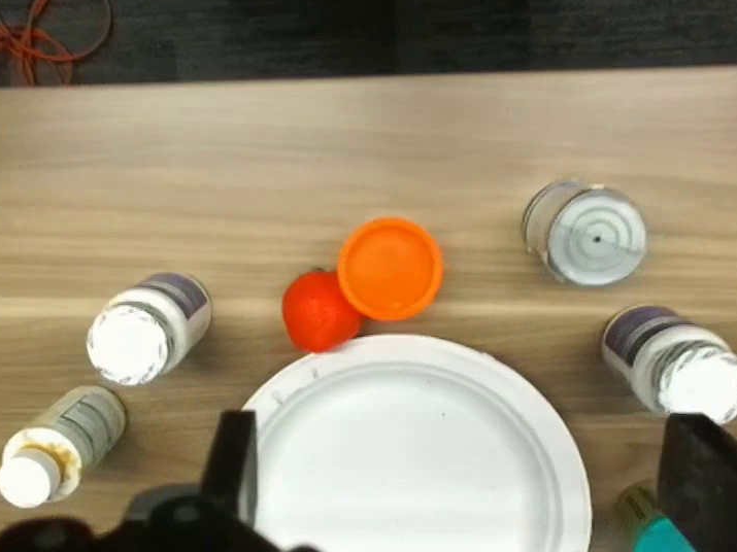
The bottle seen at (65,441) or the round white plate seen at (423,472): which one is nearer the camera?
The bottle.

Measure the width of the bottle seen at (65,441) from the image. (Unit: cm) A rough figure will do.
4 cm.

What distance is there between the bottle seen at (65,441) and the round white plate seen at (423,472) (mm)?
202 mm.

